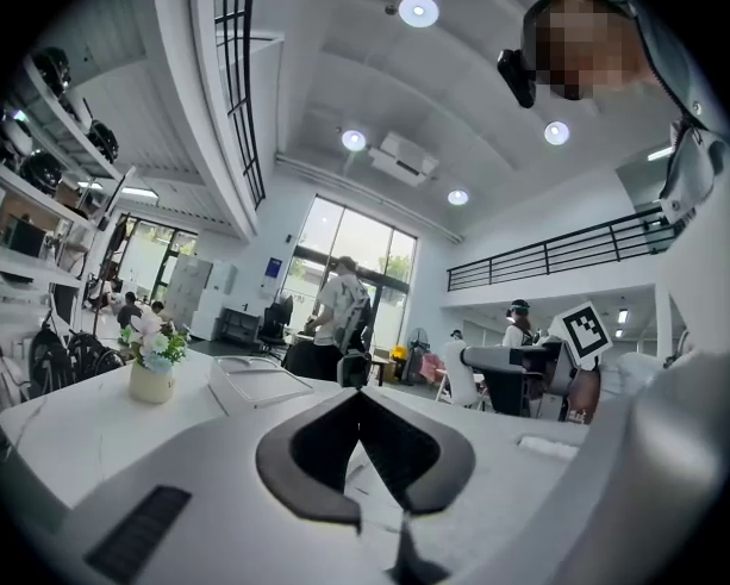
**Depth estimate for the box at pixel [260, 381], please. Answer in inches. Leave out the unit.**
15.3

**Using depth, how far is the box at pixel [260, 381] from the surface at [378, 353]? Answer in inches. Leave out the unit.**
176.1

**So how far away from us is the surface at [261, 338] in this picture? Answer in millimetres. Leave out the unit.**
3053

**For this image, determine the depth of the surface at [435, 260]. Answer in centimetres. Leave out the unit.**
558.8

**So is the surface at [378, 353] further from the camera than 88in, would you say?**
Yep

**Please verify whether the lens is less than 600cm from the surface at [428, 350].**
Yep

